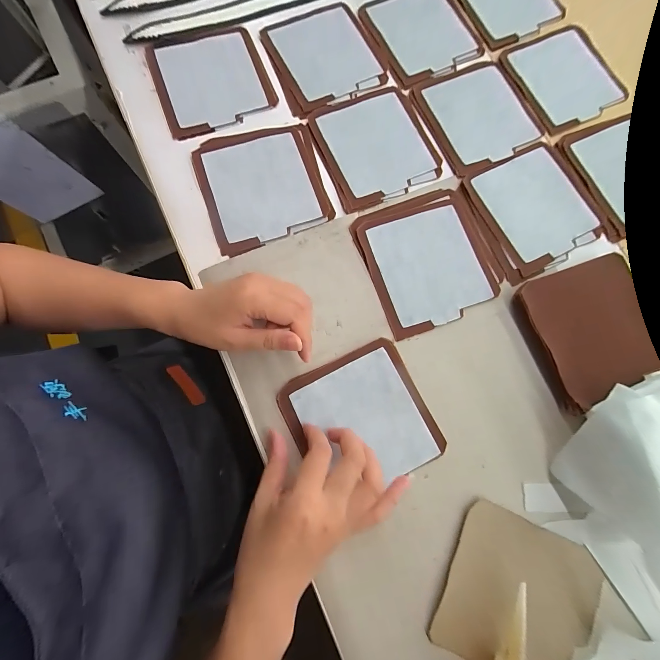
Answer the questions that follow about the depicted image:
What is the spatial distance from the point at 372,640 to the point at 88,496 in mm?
261

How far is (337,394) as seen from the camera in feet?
1.004

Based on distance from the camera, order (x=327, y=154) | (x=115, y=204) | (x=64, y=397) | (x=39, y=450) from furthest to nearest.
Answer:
(x=115, y=204) → (x=327, y=154) → (x=64, y=397) → (x=39, y=450)

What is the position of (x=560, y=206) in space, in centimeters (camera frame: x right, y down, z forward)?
(26.2, -14.1, 34.9)

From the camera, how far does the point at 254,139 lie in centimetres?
35.8

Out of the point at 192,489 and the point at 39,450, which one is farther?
the point at 192,489

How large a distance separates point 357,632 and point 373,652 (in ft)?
0.066

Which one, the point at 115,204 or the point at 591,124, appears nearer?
the point at 591,124

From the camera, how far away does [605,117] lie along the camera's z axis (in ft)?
1.228

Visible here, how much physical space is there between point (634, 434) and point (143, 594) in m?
0.400

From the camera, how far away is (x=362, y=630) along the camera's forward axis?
0.267m

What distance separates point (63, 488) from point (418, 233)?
369mm

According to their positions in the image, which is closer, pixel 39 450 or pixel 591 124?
pixel 39 450

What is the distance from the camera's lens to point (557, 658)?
0.268 metres

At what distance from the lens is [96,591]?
19.2cm

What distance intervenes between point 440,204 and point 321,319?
191 mm

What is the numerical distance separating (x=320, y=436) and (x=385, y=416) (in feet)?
0.253

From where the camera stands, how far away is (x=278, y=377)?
309 millimetres

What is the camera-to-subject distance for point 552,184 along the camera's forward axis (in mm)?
355

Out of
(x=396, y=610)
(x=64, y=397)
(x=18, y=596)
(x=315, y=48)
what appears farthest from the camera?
(x=315, y=48)

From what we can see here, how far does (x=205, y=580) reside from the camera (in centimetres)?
38.5

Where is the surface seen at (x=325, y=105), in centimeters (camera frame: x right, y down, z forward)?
(-0.5, -26.8, 36.8)

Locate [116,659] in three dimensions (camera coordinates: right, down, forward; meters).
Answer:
(-0.134, 0.206, 0.192)
